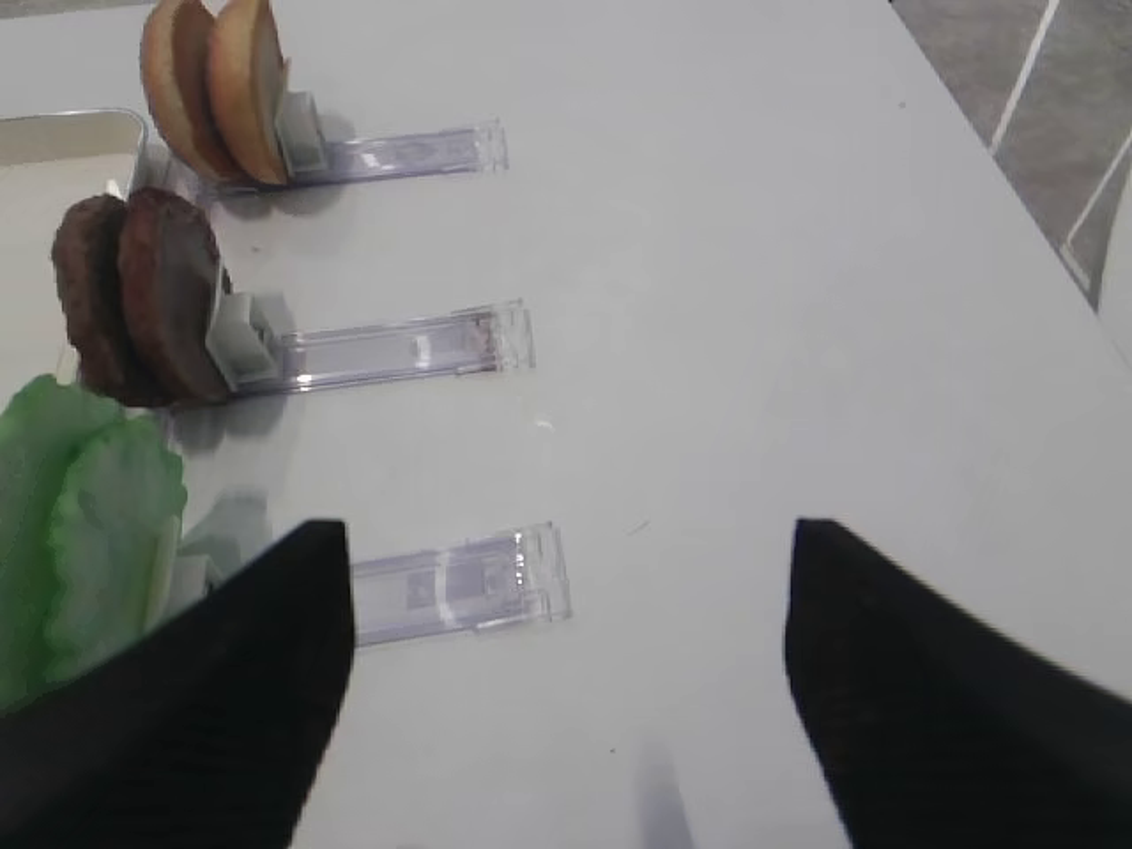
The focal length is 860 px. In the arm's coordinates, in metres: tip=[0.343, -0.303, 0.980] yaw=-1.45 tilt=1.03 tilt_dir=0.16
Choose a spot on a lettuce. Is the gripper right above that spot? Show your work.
Lettuce: at (80, 520)
Going straight down, the gripper lands at: (595, 848)
Offset right in the picture ≈ -0.146 m
Offset up in the picture ≈ 0.069 m
Picture right, in the arm's axes = (cos(yaw), sin(yaw)) = (cos(-1.45), sin(-1.45)) = (0.121, -0.993)
Picture up, in the arm's axes = (-sin(yaw), cos(yaw)) = (0.993, 0.121)
Move = offset right × picture right + offset up × picture up = -0.146 × (0.121, -0.993) + 0.069 × (0.993, 0.121) = (0.051, 0.153) m
New position = tip + move = (0.343, -0.303) + (0.051, 0.153) = (0.394, -0.150) m
Distance to move = √(0.051² + 0.153²) = 0.161 m
Lined up (within 0.02 m)? 0.161 ≥ 0.02, so no
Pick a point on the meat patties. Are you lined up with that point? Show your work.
Meat patties: at (133, 292)
Going straight down, the gripper lands at: (595, 848)
Offset right in the picture ≈ -0.168 m
Offset up in the picture ≈ 0.173 m
Picture right, in the arm's axes = (cos(yaw), sin(yaw)) = (cos(-1.45), sin(-1.45)) = (0.121, -0.993)
Picture up, in the arm's axes = (-sin(yaw), cos(yaw)) = (0.993, 0.121)
Move = offset right × picture right + offset up × picture up = -0.168 × (0.121, -0.993) + 0.173 × (0.993, 0.121) = (0.151, 0.188) m
New position = tip + move = (0.343, -0.303) + (0.151, 0.188) = (0.494, -0.115) m
Distance to move = √(0.151² + 0.188²) = 0.241 m
Lined up (within 0.02 m)? 0.241 ≥ 0.02, so no
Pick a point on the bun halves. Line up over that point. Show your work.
Bun halves: at (218, 85)
Going straight down, the gripper lands at: (595, 848)
Offset right in the picture ≈ -0.175 m
Offset up in the picture ≈ 0.316 m
Picture right, in the arm's axes = (cos(yaw), sin(yaw)) = (cos(-1.45), sin(-1.45)) = (0.121, -0.993)
Picture up, in the arm's axes = (-sin(yaw), cos(yaw)) = (0.993, 0.121)
Move = offset right × picture right + offset up × picture up = -0.175 × (0.121, -0.993) + 0.316 × (0.993, 0.121) = (0.293, 0.212) m
New position = tip + move = (0.343, -0.303) + (0.293, 0.212) = (0.636, -0.091) m
Distance to move = √(0.293² + 0.212²) = 0.362 m
Lined up to begin with (within 0.02 m)? 0.362 ≥ 0.02, so no
